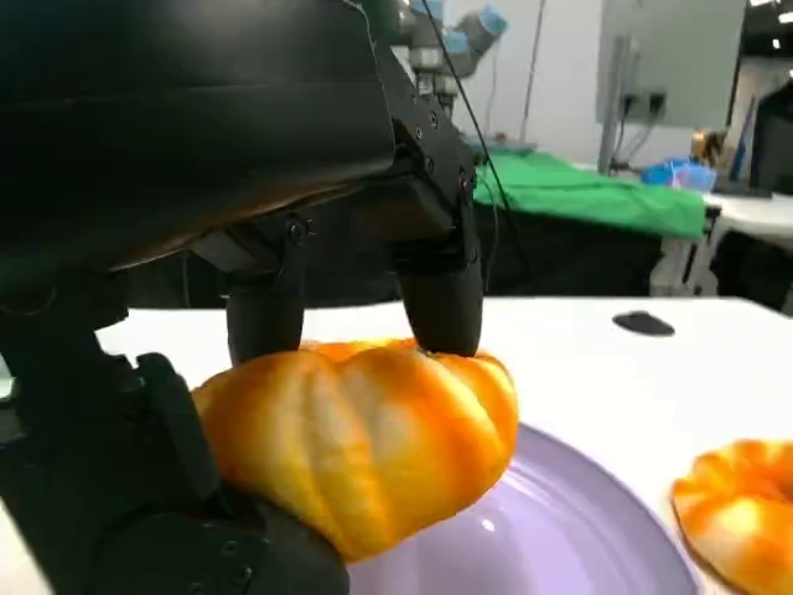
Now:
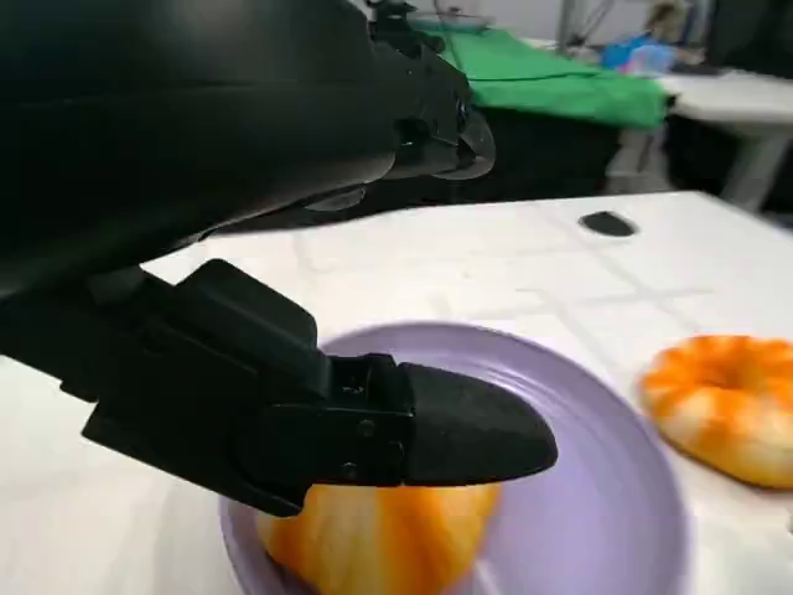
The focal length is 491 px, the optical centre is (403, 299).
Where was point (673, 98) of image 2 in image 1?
[716, 211]
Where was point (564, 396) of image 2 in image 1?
[570, 493]
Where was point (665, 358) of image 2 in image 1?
[699, 463]
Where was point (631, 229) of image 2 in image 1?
[670, 330]
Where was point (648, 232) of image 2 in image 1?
[689, 334]
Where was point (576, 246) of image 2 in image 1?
[606, 343]
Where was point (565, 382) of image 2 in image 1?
[572, 477]
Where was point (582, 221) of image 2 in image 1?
[616, 319]
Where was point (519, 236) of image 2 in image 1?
[544, 330]
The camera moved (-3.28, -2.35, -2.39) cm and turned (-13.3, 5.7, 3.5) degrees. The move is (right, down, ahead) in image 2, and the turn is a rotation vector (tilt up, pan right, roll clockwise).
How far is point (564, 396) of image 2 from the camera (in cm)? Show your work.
Same point in image 1: (570, 493)
Lens distortion: small
With the camera's turn undone = (570, 493) rotated by (13.3, -5.7, -3.5) degrees = (516, 359)
Parallax in x = 516 - 564 = -48 px
Pixels from centre = 516 - 403 = 113 px
Depth = (focal length * move right - pixels from centre * move ahead) / parallax = (491 * (-3.28) - 113 * (-2.39)) / (-48) = (-1610.48 - (-270.07)) / (-48) = -1340.41 / (-48) = 27.9 cm
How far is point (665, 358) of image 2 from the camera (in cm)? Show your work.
Same point in image 1: (699, 463)
Lens distortion: small
With the camera's turn undone = (699, 463) rotated by (13.3, -5.7, -3.5) degrees = (630, 323)
Parallax in x = 630 - 665 = -35 px
Pixels from centre = 630 - 403 = 227 px
Depth = (focal length * move right - pixels from centre * move ahead) / parallax = (491 * (-3.28) - 227 * (-2.39)) / (-35) = (-1610.48 - (-542.53)) / (-35) = -1067.95 / (-35) = 30.5 cm
